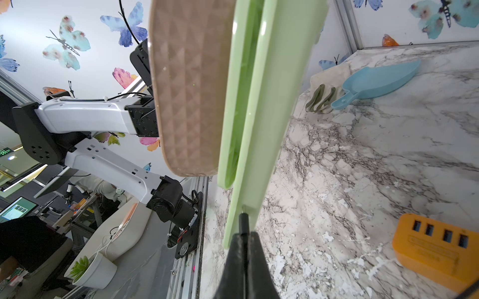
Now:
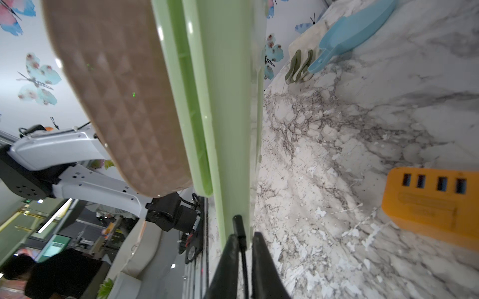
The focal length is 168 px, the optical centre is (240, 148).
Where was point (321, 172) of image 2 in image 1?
[332, 201]
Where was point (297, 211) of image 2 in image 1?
[304, 231]
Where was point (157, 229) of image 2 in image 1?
[145, 217]
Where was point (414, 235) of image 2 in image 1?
[414, 274]
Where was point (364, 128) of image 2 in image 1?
[377, 171]
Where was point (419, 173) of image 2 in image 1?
[428, 222]
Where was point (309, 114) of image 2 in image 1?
[325, 144]
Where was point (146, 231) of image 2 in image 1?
[133, 216]
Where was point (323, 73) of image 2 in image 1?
[342, 112]
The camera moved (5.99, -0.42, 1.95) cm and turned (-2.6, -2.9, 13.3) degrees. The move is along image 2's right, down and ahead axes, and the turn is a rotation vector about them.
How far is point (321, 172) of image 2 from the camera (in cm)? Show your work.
Match in image 1: (332, 201)
Lens distortion: small
Corrected for the turn = (332, 201) rotated by (2.6, 2.9, -13.3) degrees = (351, 170)
Shift in x = 351 − 321 = 30 px
Pixels from centre = 351 − 240 = 111 px
Depth = (focal length × move right − pixels from centre × move ahead) ÷ shift = (168 × 5.99 − 111 × 1.95) ÷ 30 = (1006.32 − 216.45) ÷ 30 = 789.87 ÷ 30 = 26.3 cm
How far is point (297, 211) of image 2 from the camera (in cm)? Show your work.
Match in image 1: (304, 231)
Lens distortion: small, but non-square pixels can throw off triangulation
Depth by eye ≈ 26.5 cm
